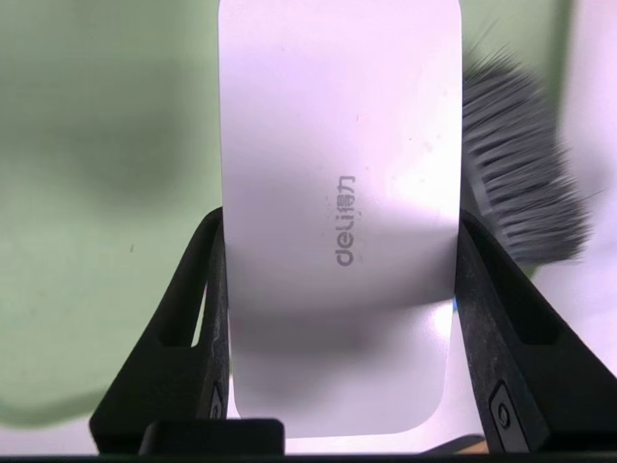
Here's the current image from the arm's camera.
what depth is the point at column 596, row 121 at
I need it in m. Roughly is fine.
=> 0.33 m
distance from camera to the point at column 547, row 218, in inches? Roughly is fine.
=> 10 in
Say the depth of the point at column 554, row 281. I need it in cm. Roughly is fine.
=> 36 cm
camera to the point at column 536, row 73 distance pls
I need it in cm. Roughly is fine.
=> 29 cm
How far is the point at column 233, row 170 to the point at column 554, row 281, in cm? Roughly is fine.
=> 36 cm
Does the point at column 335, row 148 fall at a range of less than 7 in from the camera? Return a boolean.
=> true
